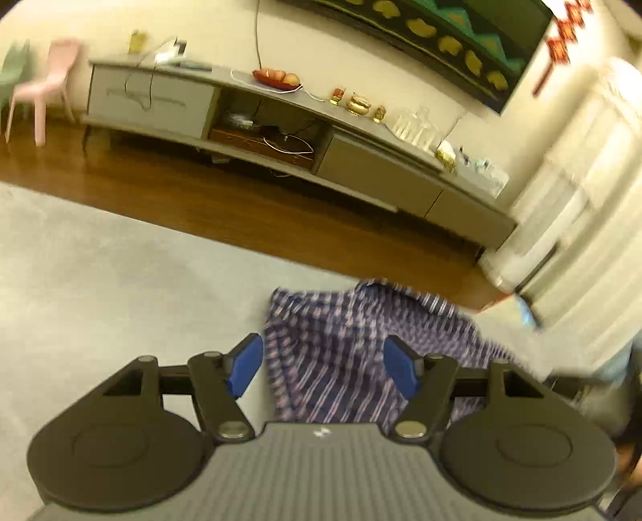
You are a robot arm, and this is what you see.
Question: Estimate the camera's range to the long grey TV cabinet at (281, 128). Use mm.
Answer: roughly 1233 millimetres

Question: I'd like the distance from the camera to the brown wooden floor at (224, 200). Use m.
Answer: roughly 1.10 metres

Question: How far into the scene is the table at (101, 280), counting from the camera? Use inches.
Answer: roughly 8 inches

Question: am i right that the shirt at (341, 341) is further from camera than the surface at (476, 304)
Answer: no

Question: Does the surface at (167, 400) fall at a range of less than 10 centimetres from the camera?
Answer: no

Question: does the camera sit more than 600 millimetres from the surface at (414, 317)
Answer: no

